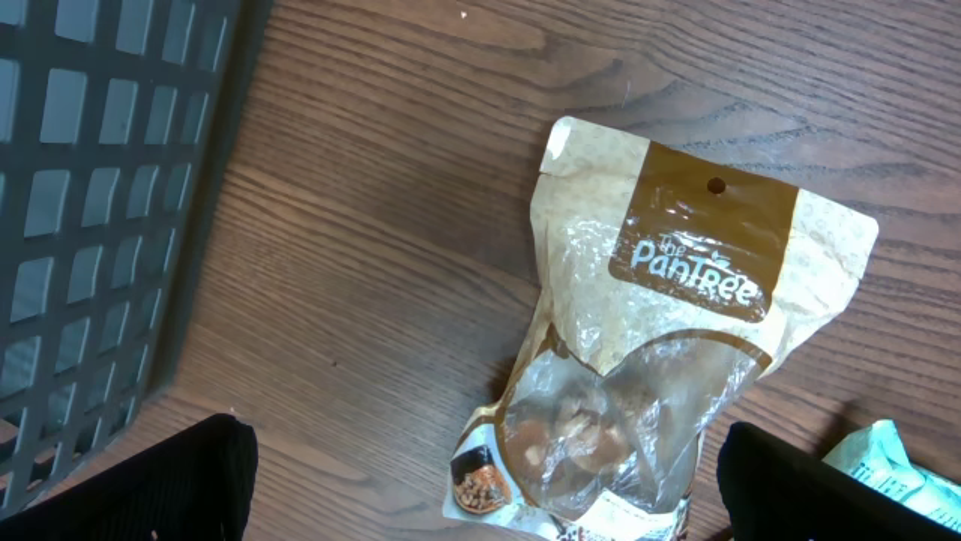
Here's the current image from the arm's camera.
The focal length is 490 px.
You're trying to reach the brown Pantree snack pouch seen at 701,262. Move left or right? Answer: Right.
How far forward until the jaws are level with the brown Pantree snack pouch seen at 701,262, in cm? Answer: 12.1 centimeters.
